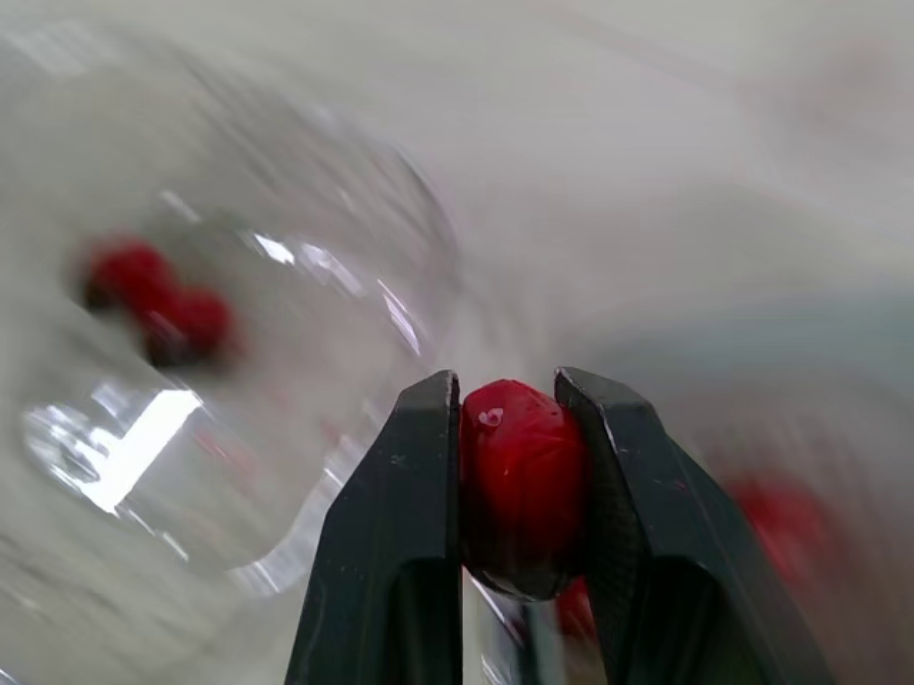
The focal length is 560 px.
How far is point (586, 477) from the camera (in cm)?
7.5
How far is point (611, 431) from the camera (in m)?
0.070
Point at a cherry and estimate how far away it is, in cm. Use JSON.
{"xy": [521, 443], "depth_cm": 7.4}
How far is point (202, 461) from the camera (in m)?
0.198
